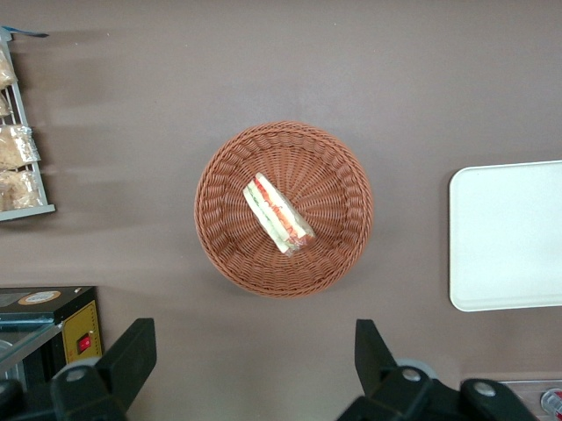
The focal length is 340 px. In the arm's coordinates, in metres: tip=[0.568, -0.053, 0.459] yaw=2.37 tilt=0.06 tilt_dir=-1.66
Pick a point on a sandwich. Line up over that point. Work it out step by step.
Sandwich: pixel (277, 214)
Going straight down, the gripper lands at: (282, 221)
Error right in the picture ≈ -0.009 m
Error up in the picture ≈ 0.011 m
Picture right, in the arm's axes = (cos(yaw), sin(yaw)) = (cos(2.37), sin(2.37)) = (-0.717, 0.697)
Picture up, in the arm's axes = (-sin(yaw), cos(yaw)) = (-0.697, -0.717)
Move = error right * picture right + error up * picture up = -0.009 * (-0.717, 0.697) + 0.011 * (-0.697, -0.717) = (-0.001, -0.014) m
Goal = tip + move = (0.568, -0.053) + (-0.001, -0.014) = (0.567, -0.067) m
Distance to move = sqrt((-0.001)^2 + (-0.014)^2) = 0.014 m
Lined up already (within 0.02 m)? 0.014 < 0.02, so yes
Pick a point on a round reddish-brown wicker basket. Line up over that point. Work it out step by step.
Round reddish-brown wicker basket: pixel (219, 237)
Going straight down, the gripper lands at: (282, 221)
Error right in the picture ≈ -0.114 m
Error up in the picture ≈ -0.037 m
Picture right, in the arm's axes = (cos(yaw), sin(yaw)) = (cos(2.37), sin(2.37)) = (-0.717, 0.697)
Picture up, in the arm's axes = (-sin(yaw), cos(yaw)) = (-0.697, -0.717)
Move = error right * picture right + error up * picture up = -0.114 * (-0.717, 0.697) + (-0.037) * (-0.697, -0.717) = (0.108, -0.053) m
Goal = tip + move = (0.568, -0.053) + (0.108, -0.053) = (0.676, -0.106) m
Distance to move = sqrt(0.108^2 + (-0.053)^2) = 0.120 m
Lined up already (within 0.02 m)? 0.120 >= 0.02, so no
